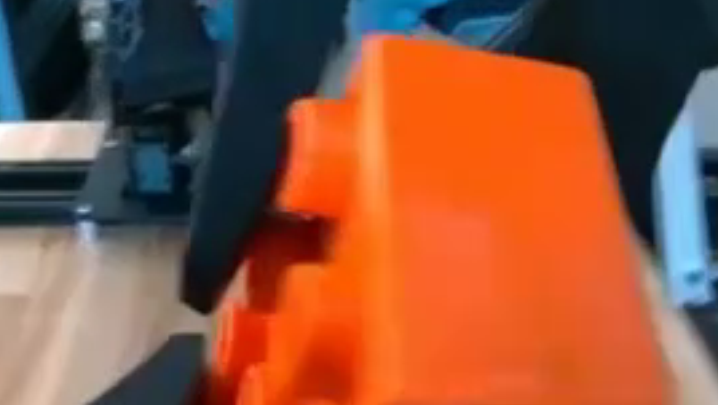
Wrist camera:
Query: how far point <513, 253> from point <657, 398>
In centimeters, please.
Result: Approximately 1.4 centimeters.
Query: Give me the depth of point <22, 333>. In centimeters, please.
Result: The camera is 56.4 centimeters from point <22, 333>.
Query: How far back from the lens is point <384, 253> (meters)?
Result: Approximately 0.064 meters.
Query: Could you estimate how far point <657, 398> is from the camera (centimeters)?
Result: I'd say 6.2 centimeters.
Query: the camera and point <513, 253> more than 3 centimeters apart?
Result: yes
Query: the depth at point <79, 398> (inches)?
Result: Estimated at 20.2 inches.
